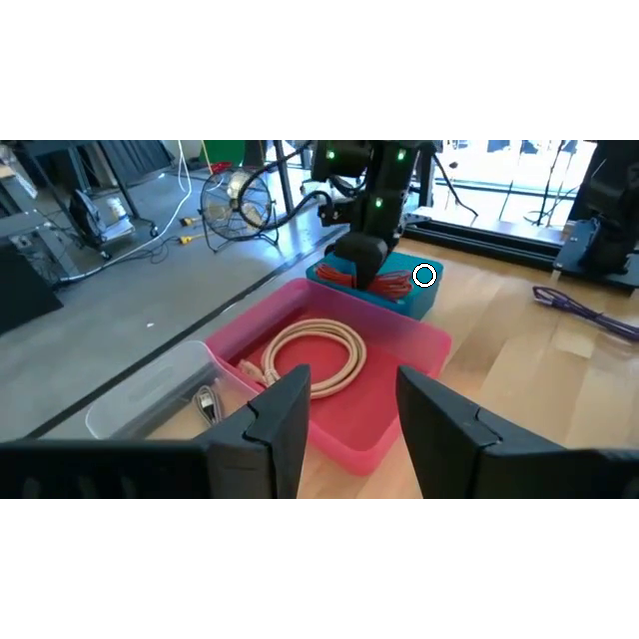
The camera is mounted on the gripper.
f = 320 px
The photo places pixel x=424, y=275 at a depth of 50.4 cm.
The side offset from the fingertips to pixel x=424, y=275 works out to 14.8 cm to the right.
